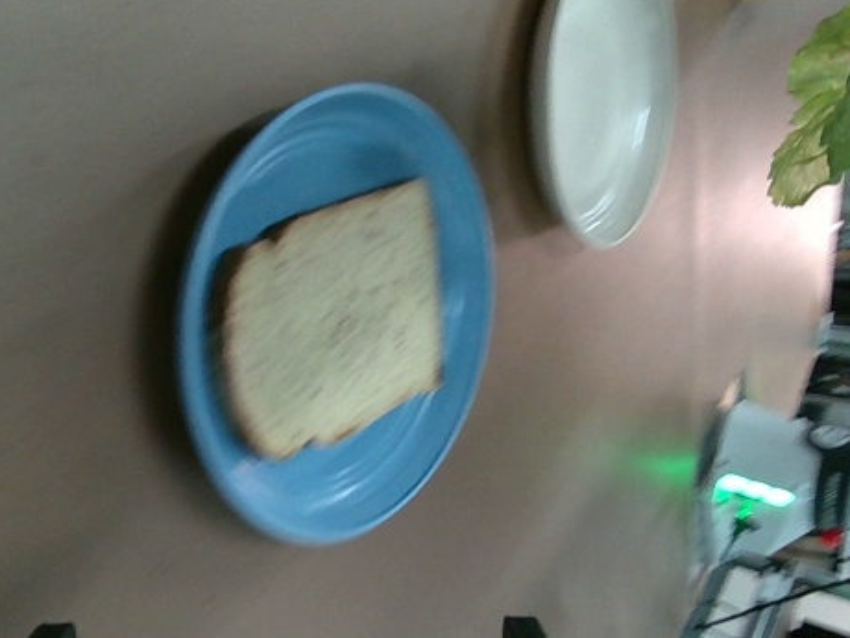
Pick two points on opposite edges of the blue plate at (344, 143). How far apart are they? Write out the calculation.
True size ≈ 19.7 cm
Opposite edges: (290, 540), (381, 86)
Size in the image = sqrt((381 - 290)^2 + (540 - 86)^2) = 463 px
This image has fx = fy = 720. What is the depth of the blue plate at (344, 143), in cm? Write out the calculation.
Distance = focal length * true size / size in the image = 720 * 19.7 / 463 = 30.6 cm
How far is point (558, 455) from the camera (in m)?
0.557
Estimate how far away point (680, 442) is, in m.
0.810
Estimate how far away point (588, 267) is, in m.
0.547
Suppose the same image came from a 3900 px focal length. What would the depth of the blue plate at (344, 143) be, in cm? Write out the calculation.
Distance = focal length * true size / size in the image = 3900 * 19.7 / 463 = 165.9 cm
